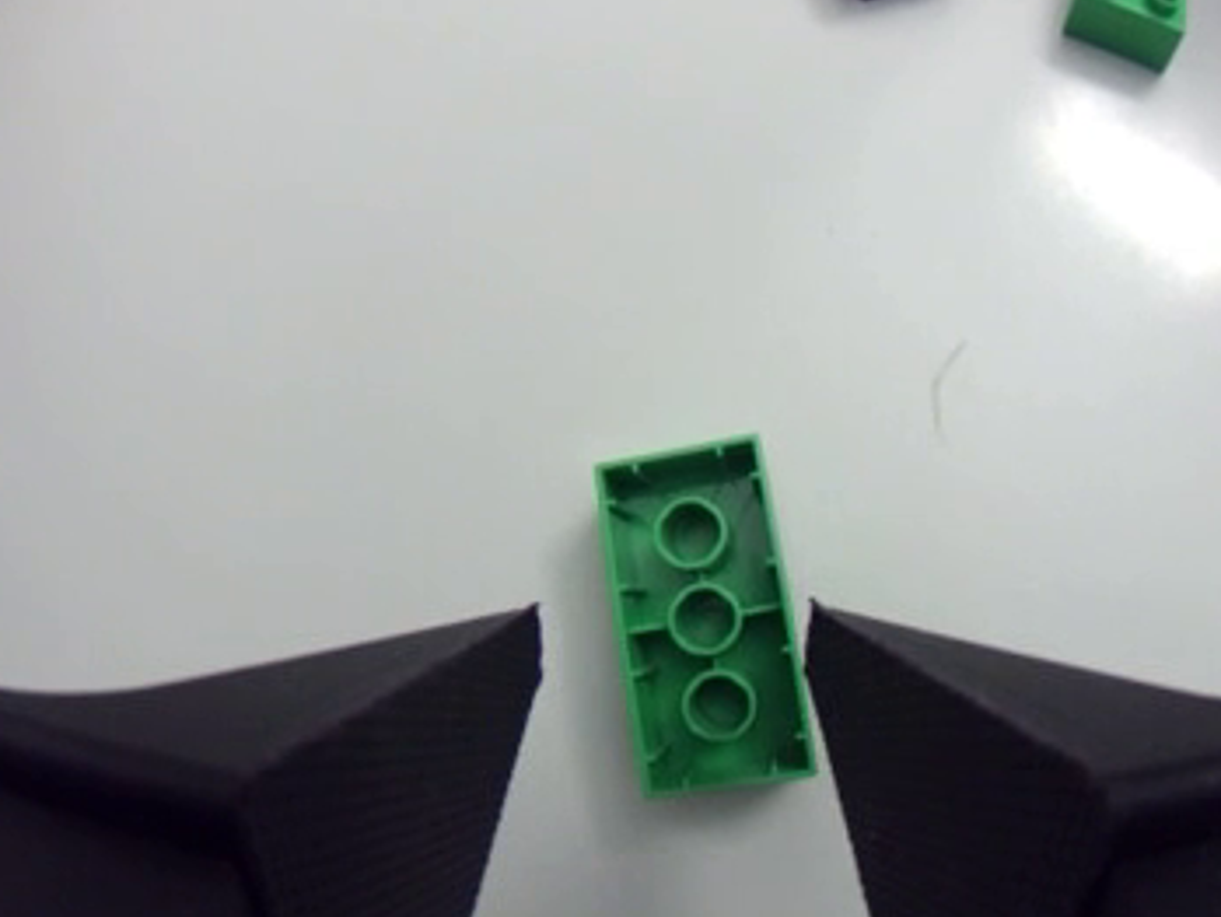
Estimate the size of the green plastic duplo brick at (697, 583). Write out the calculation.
Actual size ≈ 6.3 cm
Opposite edges: (676, 451), (729, 783)
Size in the image = √((729 - 676)² + (783 - 451)²) = 336 px
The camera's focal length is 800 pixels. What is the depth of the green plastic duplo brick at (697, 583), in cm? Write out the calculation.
Depth = focal length × actual size / size in the image = 800 × 6.3 / 336 = 15.0 cm
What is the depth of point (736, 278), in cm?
17.8
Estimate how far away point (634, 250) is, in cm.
18.5
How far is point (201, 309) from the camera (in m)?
0.21
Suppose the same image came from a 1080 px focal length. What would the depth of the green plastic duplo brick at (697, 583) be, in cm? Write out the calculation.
Depth = focal length × actual size / size in the image = 1080 × 6.3 / 336 = 20.2 cm
